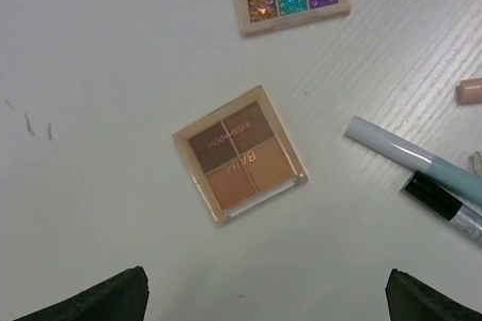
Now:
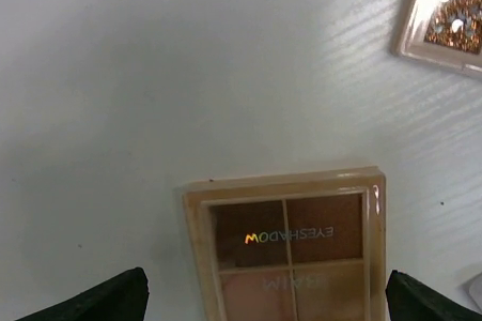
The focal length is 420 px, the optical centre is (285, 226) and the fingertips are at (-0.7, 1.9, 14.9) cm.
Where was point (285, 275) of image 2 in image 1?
[237, 160]
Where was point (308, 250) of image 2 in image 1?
[243, 141]
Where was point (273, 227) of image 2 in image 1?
[220, 135]
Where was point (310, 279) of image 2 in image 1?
[251, 158]
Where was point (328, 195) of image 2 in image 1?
[241, 108]
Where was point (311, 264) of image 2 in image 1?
[249, 150]
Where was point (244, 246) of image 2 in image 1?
[210, 152]
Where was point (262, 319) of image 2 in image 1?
[237, 196]
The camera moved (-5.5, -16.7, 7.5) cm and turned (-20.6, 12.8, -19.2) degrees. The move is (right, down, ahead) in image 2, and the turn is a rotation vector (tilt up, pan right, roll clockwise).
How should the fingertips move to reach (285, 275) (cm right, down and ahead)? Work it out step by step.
Same point in image 1: (237, 160)
Lens distortion: small
Without the rotation = (237, 160) rotated by (20.6, -12.8, 19.2) degrees = (183, -51)
Shift in y = -51 − 275 = -326 px
Pixels from centre = -51 − 226 = -277 px
Depth = (focal length × move down − pixels from centre × move ahead) / shift = (420 × (-16.7) − (-277) × 7.5) / (-326) = (-7014 − (-2077.5)) / (-326) = -4936.5 / (-326) = 15.1 cm
Right of the camera = (x − centre x) × depth / focal length = (285 − 285) × 15.1 / 420 = 0.0 cm
Down from the camera = (y − centre y) × depth / focal length = (275 − 226) × 15.1 / 420 = 1.8 cm
From the fingertips = (right, down, depth) − fingertips = (0.0, 1.8, 15.1) − (-0.7, 1.9, 14.9) = (0.7, -0.1, 0.2) cm
Between the fingers? yes
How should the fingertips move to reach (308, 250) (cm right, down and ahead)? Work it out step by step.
Same point in image 1: (243, 141)
Lens distortion: small
Without the rotation = (243, 141) rotated by (20.6, -12.8, 19.2) degrees = (197, -73)
Shift in y = -73 − 250 = -323 px
Pixels from centre = -73 − 226 = -299 px
Depth = (focal length × move down − pixels from centre × move ahead) / shift = (420 × (-16.7) − (-299) × 7.5) / (-323) = (-7014 − (-2242.5)) / (-323) = -4771.5 / (-323) = 14.8 cm
Right of the camera = (x − centre x) × depth / focal length = (308 − 285) × 14.8 / 420 = 0.8 cm
Down from the camera = (y − centre y) × depth / focal length = (250 − 226) × 14.8 / 420 = 0.8 cm
From the fingertips = (right, down, depth) − fingertips = (0.8, 0.8, 14.8) − (-0.7, 1.9, 14.9) = (1.5, -1.1, -0.1) cm
Between the fingers? maybe
